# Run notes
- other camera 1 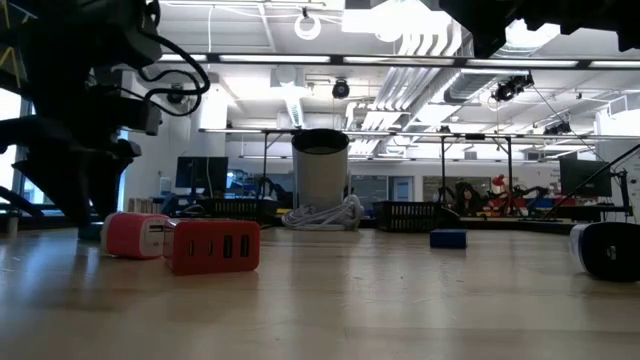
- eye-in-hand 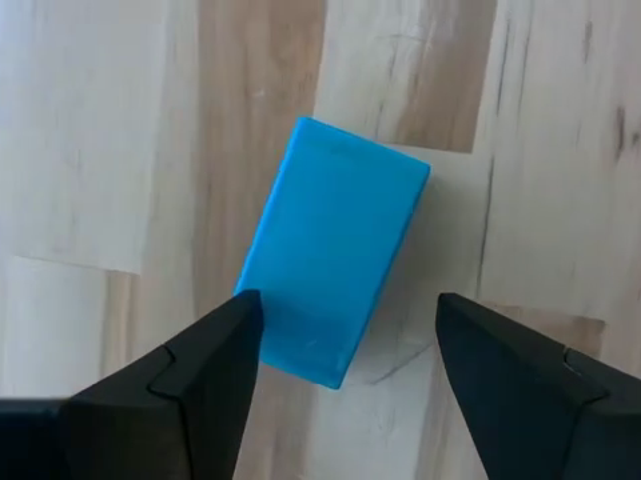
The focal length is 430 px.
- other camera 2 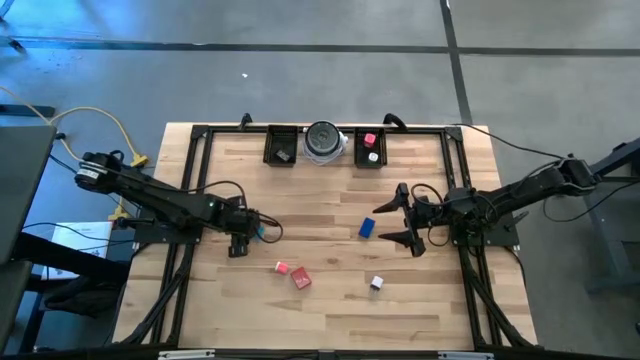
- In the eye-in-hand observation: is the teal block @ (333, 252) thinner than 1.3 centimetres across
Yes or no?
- No
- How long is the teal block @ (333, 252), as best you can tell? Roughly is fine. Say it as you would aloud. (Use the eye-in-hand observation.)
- Six centimetres
